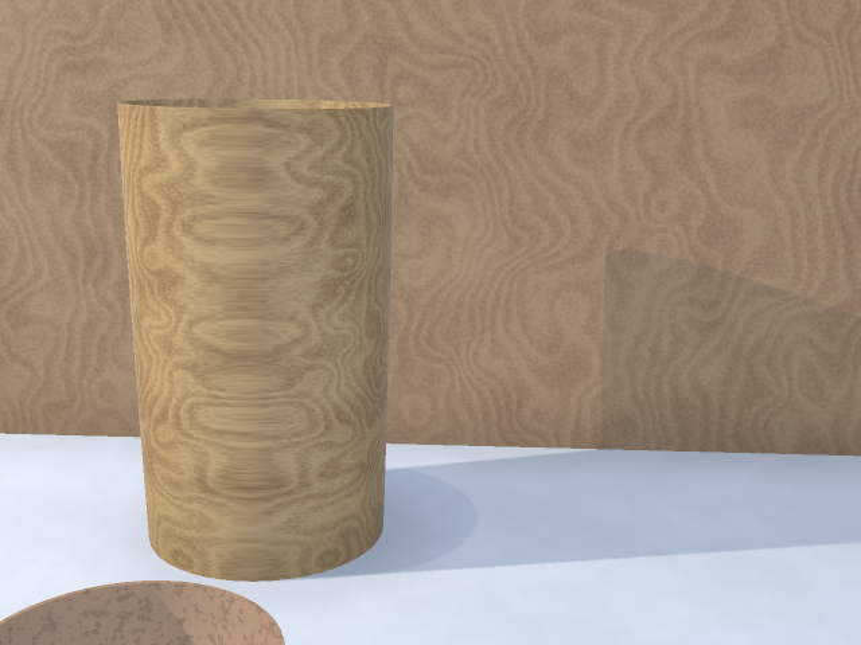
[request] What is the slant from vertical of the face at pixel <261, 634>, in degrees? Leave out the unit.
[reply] 3
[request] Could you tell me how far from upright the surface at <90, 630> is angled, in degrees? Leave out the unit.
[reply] 8
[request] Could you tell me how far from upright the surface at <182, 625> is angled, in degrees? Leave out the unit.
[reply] 9
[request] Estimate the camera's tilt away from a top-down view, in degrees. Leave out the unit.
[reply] 76
